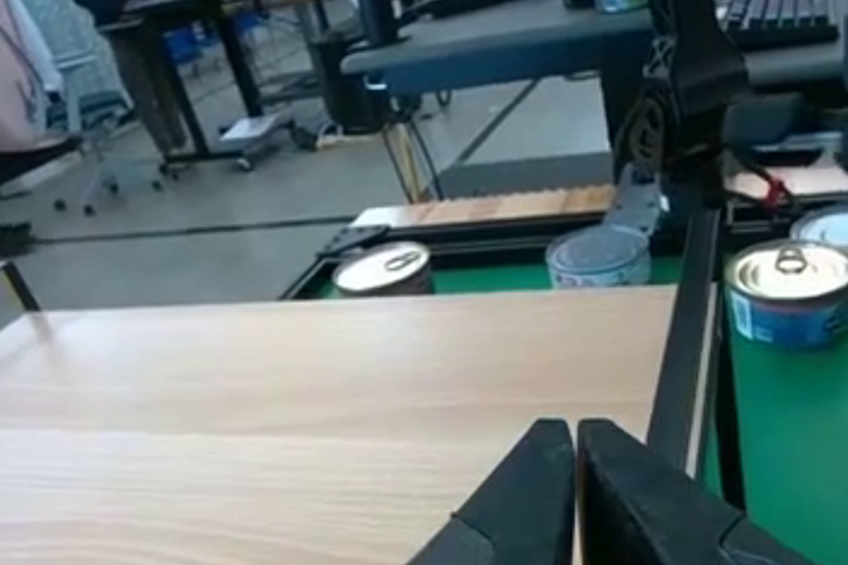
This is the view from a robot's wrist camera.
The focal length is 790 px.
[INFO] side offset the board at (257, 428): 4 in left
